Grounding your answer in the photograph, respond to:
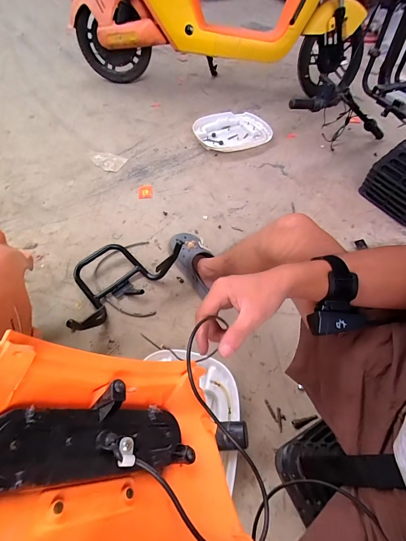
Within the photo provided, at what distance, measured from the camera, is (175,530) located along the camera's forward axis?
22.9 cm

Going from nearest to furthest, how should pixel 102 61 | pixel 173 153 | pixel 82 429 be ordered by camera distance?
pixel 82 429
pixel 173 153
pixel 102 61

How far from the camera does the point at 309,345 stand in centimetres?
45.1

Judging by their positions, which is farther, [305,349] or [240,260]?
[240,260]

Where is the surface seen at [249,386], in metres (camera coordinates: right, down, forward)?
(0.113, 0.282, 0.693)

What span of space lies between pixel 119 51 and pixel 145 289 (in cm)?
130.4

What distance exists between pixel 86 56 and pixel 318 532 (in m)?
1.96

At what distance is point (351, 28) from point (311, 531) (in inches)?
72.92

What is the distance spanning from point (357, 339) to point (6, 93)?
1855 millimetres

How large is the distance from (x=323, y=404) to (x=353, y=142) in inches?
52.81

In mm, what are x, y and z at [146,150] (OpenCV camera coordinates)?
(-241, -517, 1192)

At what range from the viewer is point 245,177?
112.3 centimetres

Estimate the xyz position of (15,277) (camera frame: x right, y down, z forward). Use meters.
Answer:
(-0.326, 0.011, 0.494)

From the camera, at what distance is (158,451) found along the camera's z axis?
243 mm

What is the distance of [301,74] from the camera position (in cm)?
146.0

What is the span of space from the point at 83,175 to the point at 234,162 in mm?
610

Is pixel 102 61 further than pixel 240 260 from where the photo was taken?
Yes

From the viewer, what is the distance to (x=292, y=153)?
1233 millimetres

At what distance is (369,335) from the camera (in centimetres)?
38.0

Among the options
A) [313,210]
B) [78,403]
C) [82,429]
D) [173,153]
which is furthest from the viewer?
[173,153]

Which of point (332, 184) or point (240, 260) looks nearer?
point (240, 260)

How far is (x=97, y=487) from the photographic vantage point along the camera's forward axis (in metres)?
0.21

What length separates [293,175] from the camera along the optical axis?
45.56 inches
